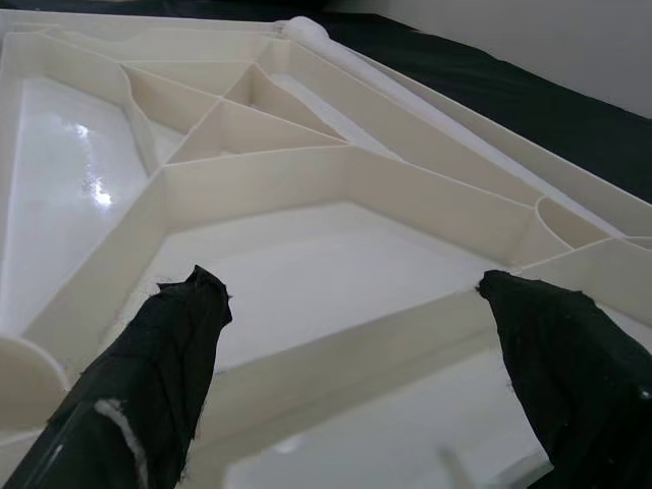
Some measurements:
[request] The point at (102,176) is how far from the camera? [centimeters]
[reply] Around 21.9 centimeters.
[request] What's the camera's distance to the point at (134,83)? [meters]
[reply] Around 0.277 meters.
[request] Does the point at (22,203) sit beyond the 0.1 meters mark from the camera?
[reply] yes
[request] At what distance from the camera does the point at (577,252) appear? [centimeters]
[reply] Roughly 17.2 centimeters.
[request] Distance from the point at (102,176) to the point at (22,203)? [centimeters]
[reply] About 3.9 centimeters, straight-line.
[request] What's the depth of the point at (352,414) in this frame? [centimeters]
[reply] Somewhere near 13.2 centimeters.
